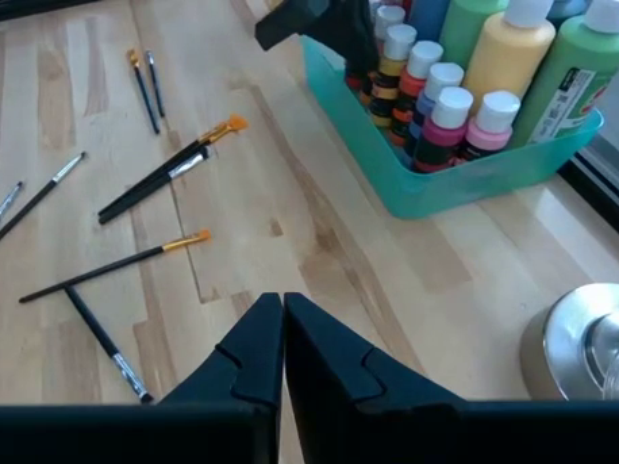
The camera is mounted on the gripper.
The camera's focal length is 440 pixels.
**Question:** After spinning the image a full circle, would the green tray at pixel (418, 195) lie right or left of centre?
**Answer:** right

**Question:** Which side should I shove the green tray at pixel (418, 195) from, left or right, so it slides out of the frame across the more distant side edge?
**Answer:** right

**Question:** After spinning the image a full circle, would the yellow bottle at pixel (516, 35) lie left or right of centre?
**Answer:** right

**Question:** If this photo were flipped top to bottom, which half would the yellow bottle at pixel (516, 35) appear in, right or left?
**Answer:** right

